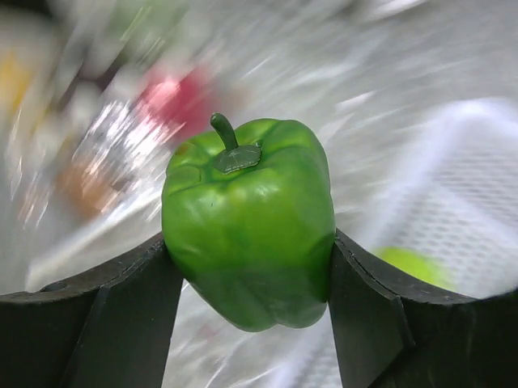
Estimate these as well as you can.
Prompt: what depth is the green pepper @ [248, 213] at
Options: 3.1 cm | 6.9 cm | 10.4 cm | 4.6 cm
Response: 10.4 cm

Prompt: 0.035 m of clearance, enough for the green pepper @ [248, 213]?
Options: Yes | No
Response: No

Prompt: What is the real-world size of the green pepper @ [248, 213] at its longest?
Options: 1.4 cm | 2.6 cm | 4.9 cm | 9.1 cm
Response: 9.1 cm

